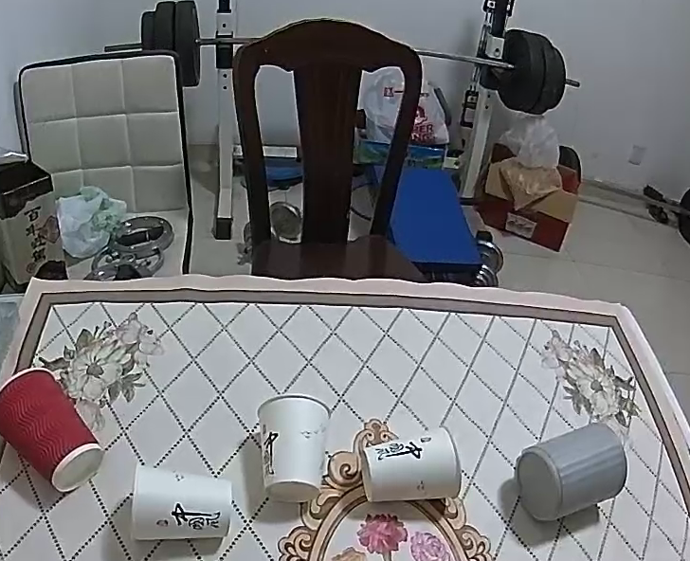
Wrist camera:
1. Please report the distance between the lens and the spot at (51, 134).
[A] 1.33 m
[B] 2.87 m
A
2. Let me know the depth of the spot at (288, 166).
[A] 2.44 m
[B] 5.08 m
A
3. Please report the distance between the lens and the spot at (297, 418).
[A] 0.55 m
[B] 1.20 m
A
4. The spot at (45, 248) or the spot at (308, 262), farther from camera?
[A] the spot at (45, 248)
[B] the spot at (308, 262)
B
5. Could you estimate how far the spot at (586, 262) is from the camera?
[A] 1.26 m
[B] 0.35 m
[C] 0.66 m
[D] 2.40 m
D
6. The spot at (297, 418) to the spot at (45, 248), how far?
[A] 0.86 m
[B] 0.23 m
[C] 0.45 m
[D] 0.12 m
A
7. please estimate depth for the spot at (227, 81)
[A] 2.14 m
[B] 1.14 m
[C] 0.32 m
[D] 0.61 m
A
